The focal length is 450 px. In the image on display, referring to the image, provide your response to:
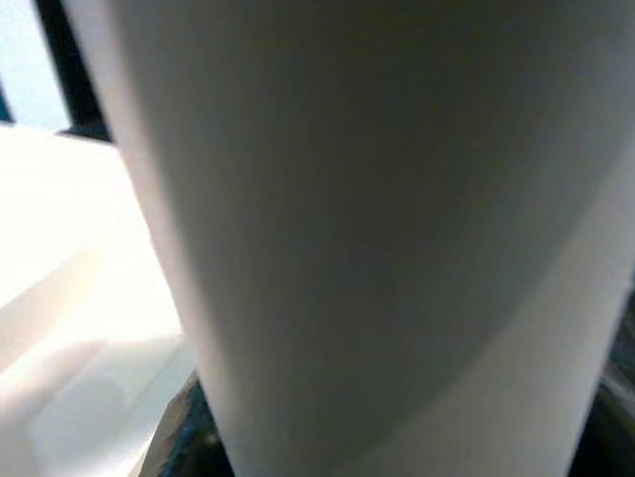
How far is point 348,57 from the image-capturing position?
0.036 metres

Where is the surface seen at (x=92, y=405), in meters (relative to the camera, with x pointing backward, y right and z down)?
(-0.207, -0.104, 0.078)

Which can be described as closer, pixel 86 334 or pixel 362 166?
pixel 362 166

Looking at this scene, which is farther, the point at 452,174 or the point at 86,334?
the point at 86,334

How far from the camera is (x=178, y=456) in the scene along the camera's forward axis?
6.0 cm

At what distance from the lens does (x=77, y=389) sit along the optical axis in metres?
0.213

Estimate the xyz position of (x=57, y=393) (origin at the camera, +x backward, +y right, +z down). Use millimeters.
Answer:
(-210, -122, 73)

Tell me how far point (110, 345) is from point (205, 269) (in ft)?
0.719

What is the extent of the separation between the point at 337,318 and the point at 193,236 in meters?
0.018

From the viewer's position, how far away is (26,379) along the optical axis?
0.698 ft

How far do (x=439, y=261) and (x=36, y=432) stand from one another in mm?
215

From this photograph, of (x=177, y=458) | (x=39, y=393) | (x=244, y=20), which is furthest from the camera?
(x=39, y=393)

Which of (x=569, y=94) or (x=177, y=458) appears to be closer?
(x=569, y=94)

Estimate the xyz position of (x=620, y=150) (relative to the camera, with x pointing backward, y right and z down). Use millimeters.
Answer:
(-41, 28, -8)

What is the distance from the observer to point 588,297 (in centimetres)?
4.9

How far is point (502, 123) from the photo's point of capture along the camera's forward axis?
3.7 centimetres

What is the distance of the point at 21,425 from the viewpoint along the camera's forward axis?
0.193 metres

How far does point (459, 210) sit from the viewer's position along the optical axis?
0.040 metres

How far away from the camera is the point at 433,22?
0.034m

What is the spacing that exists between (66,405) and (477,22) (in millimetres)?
233

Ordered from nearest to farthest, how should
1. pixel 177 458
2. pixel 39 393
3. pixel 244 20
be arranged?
pixel 244 20 → pixel 177 458 → pixel 39 393
